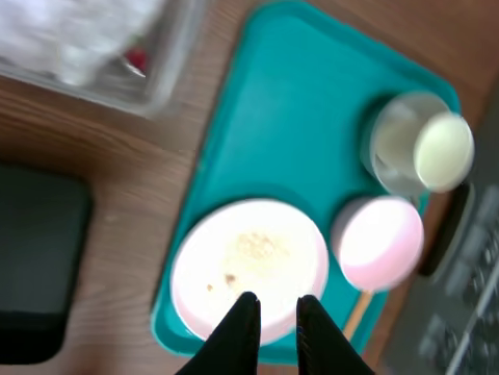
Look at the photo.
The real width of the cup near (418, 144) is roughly 113 mm.
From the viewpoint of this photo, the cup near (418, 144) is 336 mm away.
